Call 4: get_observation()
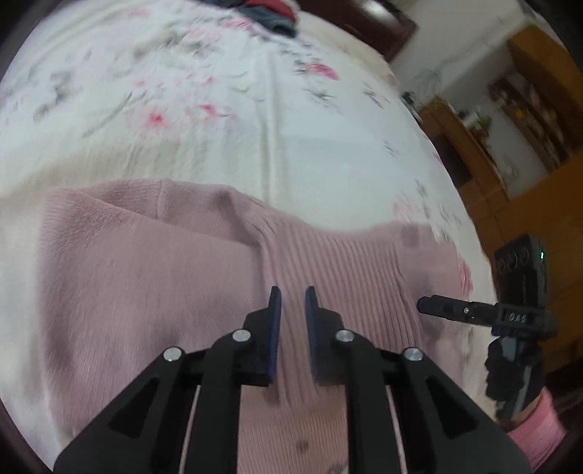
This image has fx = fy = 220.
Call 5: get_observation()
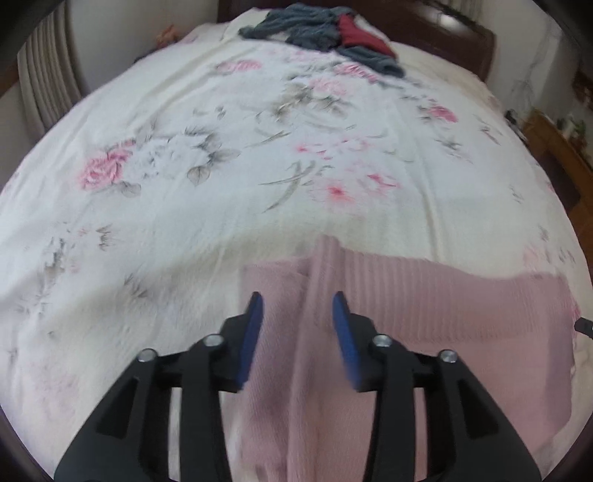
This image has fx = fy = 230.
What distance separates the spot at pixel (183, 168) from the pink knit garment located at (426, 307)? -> Around 29.6 centimetres.
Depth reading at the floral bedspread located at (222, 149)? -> Around 25.7 centimetres.
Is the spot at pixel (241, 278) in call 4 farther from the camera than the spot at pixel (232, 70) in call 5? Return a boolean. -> False
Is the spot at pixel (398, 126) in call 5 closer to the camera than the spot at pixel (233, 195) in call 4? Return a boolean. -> False
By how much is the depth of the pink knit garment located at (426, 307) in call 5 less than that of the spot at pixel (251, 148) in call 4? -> 4.1 centimetres.
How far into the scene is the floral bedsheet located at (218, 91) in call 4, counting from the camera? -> Around 22.7 centimetres.
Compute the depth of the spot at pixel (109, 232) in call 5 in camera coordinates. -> Around 17.0 centimetres.
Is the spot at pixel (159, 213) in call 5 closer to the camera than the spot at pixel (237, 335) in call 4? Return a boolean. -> False
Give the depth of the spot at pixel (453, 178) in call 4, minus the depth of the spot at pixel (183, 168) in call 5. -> 119.2 centimetres.
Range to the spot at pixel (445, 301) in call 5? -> Around 18.0 centimetres.
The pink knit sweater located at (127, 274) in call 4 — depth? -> Around 10.7 centimetres.
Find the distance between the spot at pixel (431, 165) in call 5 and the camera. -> Around 30.7 centimetres.
